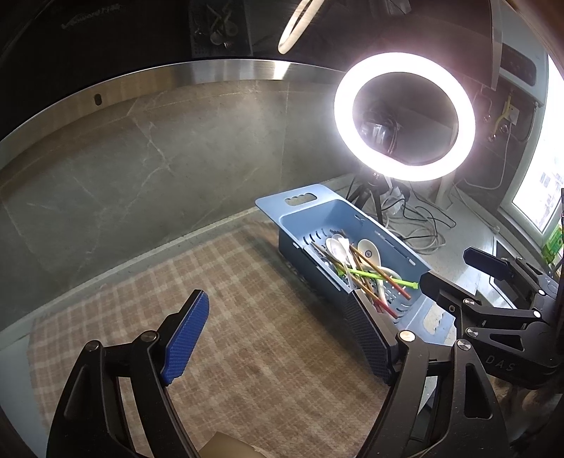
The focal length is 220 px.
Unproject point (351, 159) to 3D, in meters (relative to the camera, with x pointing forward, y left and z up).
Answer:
(0.675, -0.253, 0.255)

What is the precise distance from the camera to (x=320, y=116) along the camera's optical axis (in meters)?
0.482

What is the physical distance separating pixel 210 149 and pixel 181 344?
375mm

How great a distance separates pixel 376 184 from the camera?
45.5 cm

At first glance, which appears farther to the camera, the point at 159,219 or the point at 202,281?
the point at 159,219

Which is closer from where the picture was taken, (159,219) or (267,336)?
(267,336)

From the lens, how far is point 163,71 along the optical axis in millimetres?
184

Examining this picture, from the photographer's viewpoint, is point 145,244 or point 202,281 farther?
point 145,244

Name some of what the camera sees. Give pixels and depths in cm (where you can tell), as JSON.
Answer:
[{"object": "green chopstick", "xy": [373, 276], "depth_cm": 36.3}, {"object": "lit ring light", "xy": [405, 116]}, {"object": "checked cloth", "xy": [247, 310], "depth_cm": 29.6}, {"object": "blue slotted basket", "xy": [301, 247], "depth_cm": 33.0}]

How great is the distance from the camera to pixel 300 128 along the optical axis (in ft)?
1.537

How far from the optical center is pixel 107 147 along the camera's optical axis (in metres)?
0.243

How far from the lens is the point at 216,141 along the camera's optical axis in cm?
36.9

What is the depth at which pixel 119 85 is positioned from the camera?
0.523 ft

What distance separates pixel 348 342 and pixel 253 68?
420mm

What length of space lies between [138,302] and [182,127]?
29.7 cm

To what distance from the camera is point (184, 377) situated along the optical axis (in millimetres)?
210

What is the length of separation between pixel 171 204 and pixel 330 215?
0.335 meters

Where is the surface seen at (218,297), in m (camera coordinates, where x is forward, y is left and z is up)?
(0.307, 0.088, -0.095)
